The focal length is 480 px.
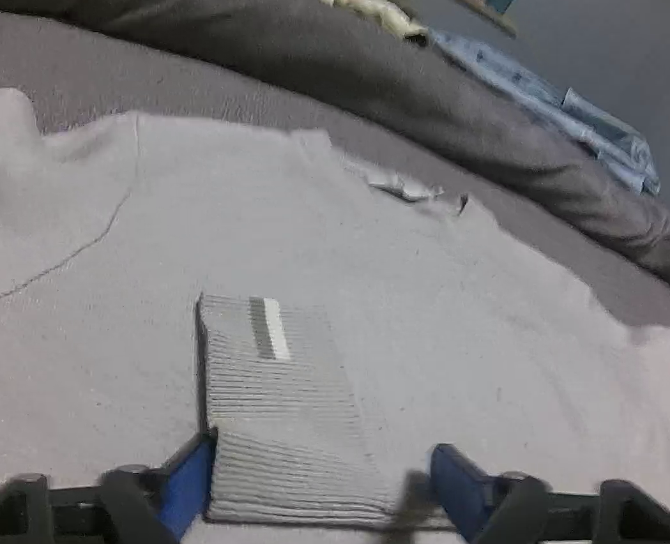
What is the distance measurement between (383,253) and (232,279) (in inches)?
3.78

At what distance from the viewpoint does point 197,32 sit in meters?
0.45

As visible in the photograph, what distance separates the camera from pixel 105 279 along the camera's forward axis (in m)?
0.16

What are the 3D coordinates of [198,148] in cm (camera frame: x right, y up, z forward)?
(-7.6, 7.2, 25.7)

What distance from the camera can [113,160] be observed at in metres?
0.22

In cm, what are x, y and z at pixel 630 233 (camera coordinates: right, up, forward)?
(47.7, 7.7, 66.5)

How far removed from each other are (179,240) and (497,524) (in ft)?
0.55

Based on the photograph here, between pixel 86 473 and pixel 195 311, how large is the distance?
75mm

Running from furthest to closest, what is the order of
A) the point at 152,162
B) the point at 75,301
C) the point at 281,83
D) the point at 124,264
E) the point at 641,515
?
the point at 281,83 → the point at 152,162 → the point at 124,264 → the point at 75,301 → the point at 641,515

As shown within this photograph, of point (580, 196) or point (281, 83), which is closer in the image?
point (281, 83)

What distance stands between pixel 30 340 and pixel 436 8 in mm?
2378

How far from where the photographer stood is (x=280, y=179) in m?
0.27

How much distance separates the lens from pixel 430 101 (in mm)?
524

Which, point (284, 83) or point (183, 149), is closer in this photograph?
point (183, 149)

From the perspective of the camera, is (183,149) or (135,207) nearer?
(135,207)

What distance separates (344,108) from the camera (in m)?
0.51

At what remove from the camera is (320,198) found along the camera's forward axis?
27.4 centimetres

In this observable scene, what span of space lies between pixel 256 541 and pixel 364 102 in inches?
19.08

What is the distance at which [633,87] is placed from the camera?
6.936 ft

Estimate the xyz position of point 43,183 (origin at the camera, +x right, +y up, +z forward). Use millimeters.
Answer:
(-127, 43, 178)

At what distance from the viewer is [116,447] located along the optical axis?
0.12m

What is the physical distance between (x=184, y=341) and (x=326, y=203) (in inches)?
5.49

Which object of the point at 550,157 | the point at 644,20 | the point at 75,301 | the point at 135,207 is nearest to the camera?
the point at 75,301
